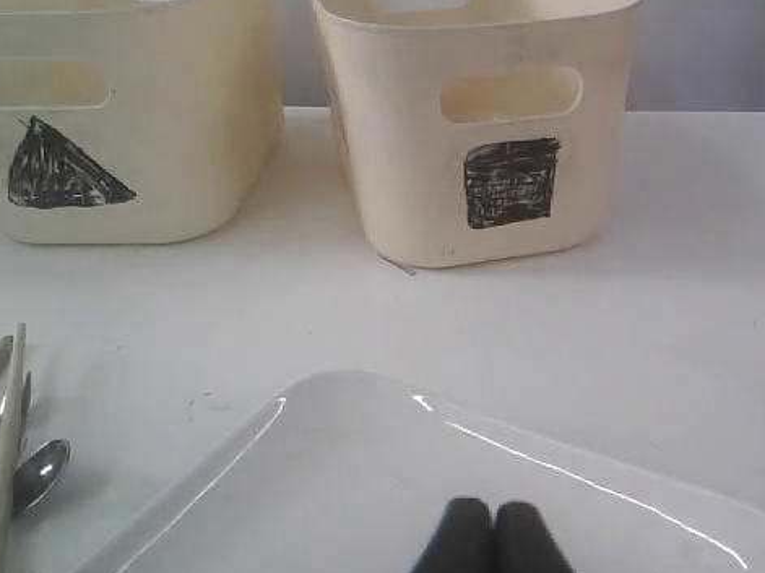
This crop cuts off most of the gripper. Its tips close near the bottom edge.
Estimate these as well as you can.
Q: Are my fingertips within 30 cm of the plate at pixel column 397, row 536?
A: yes
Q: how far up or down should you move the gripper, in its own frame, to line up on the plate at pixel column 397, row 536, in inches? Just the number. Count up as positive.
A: -4.8
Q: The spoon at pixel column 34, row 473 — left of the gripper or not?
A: yes
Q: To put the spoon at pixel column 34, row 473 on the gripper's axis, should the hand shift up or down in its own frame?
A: down
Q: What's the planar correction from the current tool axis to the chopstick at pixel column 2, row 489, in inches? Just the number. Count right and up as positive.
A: [-8.4, -4.3]
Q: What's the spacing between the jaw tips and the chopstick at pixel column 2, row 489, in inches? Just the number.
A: 12.5
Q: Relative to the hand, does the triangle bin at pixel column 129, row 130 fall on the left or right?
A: left
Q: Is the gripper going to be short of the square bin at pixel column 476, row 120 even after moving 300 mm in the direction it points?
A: yes
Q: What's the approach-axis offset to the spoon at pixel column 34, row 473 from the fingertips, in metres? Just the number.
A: 0.220
